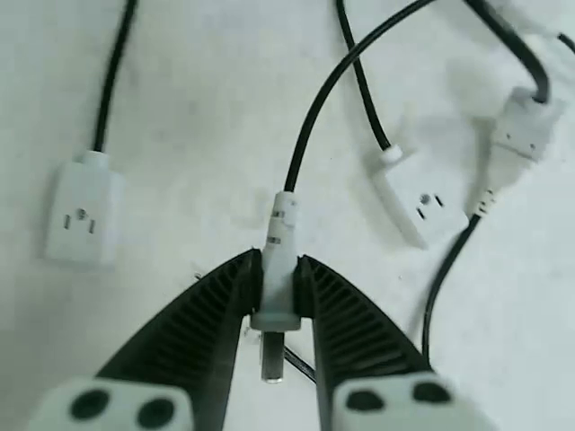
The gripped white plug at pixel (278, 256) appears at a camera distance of 13.1 cm.
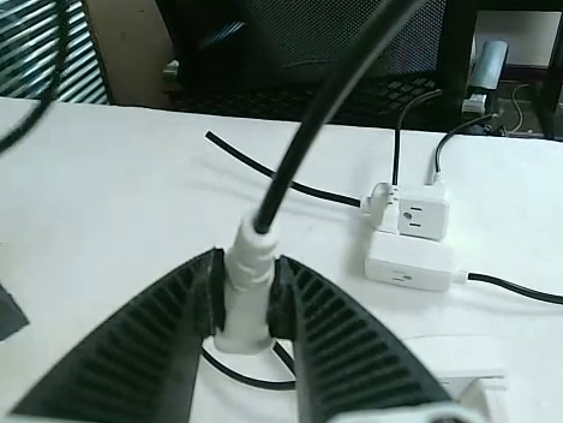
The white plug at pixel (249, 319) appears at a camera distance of 13.3 cm.
